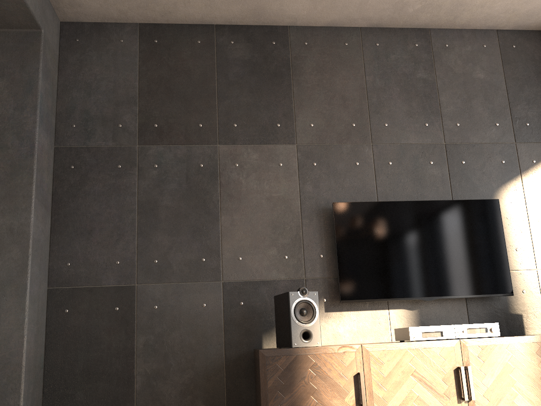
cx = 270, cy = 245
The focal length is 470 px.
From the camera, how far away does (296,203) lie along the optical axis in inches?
135

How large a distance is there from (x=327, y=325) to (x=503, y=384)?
1.13 metres

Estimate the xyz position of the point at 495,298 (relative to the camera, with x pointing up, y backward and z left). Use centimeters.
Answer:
(-39, -341, -164)

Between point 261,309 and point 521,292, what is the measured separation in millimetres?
1920

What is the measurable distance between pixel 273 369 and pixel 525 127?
282 centimetres

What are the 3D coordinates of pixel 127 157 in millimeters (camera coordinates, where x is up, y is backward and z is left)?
(636, -3373, 1033)

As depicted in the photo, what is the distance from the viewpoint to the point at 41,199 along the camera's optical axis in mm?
3075

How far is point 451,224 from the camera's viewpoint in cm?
341

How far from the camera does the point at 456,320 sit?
335 cm

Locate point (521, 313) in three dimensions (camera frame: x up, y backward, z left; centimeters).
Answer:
(-49, -340, -183)

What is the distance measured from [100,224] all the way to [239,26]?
74.6 inches

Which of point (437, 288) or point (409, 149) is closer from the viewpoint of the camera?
point (437, 288)

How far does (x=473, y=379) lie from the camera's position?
2.74 metres

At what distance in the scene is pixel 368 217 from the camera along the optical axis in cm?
336

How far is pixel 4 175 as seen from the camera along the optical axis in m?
2.97

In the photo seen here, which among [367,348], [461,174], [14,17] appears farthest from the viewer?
[461,174]

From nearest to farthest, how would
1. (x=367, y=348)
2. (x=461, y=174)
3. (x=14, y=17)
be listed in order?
1. (x=367, y=348)
2. (x=14, y=17)
3. (x=461, y=174)

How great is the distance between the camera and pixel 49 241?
10.5 ft

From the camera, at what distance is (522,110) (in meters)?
3.76

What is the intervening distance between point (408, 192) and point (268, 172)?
107 centimetres

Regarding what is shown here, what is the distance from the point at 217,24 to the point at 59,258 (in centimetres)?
215

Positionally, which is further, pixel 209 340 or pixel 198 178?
pixel 198 178

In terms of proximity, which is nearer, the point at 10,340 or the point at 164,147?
the point at 10,340
